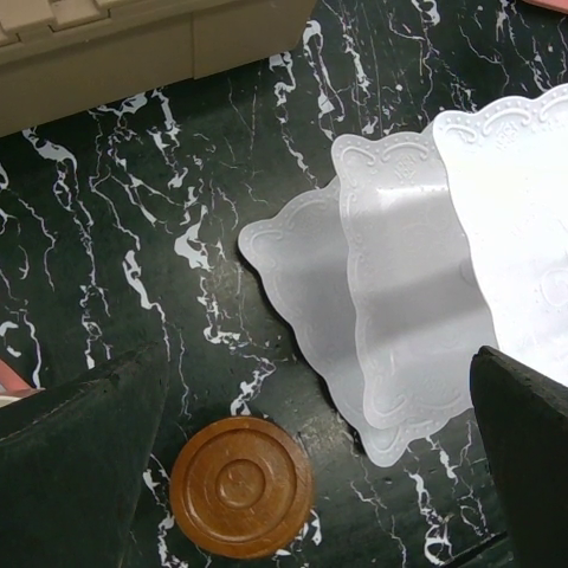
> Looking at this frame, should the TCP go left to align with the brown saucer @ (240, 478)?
yes
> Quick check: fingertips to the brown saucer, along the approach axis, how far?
6.4 centimeters
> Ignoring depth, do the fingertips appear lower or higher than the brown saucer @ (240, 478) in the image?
higher
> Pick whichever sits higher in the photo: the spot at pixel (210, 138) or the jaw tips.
the spot at pixel (210, 138)
